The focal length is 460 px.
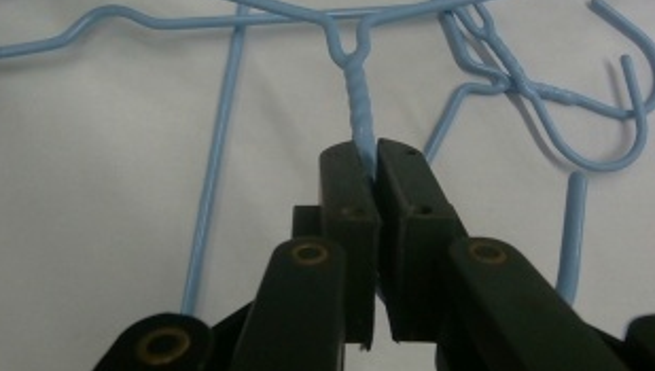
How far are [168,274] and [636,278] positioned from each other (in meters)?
0.194

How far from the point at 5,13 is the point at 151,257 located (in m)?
0.117

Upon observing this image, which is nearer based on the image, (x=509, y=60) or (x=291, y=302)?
(x=291, y=302)

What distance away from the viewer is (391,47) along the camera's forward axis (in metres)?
0.204

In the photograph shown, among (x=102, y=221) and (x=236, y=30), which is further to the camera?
(x=236, y=30)

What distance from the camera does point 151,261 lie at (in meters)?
0.173

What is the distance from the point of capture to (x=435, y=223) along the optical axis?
0.245ft

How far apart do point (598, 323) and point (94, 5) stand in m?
0.248

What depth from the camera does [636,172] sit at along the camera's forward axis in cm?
20.9

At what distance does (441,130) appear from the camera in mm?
198

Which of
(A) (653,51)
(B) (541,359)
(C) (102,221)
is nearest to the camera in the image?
(B) (541,359)

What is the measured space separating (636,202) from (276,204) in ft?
0.525

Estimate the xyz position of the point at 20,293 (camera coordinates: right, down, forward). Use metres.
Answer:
(-0.110, 0.039, 0.165)

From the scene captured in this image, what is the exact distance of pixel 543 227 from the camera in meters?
0.198

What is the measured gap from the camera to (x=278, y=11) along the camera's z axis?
0.199 m

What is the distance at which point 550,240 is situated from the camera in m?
0.197

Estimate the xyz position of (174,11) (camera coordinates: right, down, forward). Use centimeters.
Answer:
(-6.5, -7.5, 19.3)

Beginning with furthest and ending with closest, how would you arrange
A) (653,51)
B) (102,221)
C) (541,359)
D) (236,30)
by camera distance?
(653,51)
(236,30)
(102,221)
(541,359)

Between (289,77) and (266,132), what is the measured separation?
0.087ft

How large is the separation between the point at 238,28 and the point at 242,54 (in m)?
0.012

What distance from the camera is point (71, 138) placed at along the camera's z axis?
17.7cm

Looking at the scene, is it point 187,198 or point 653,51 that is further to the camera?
point 653,51

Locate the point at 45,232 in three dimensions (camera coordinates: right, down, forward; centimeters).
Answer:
(-10.4, 1.7, 17.0)
